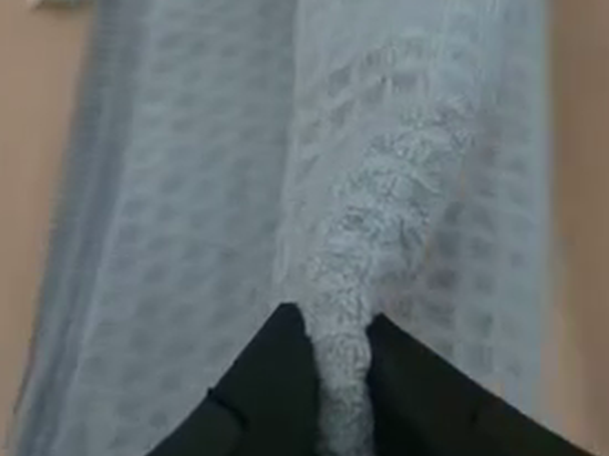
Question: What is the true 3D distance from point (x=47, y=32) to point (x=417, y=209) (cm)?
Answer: 11.6 cm.

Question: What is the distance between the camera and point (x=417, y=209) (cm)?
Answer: 10.9 cm.

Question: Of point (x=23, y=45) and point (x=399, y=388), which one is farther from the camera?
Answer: Point (x=23, y=45).

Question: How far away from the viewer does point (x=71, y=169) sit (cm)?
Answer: 16.3 cm.

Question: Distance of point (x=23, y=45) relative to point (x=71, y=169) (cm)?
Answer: 3.8 cm.

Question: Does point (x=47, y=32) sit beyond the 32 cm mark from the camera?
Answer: No.

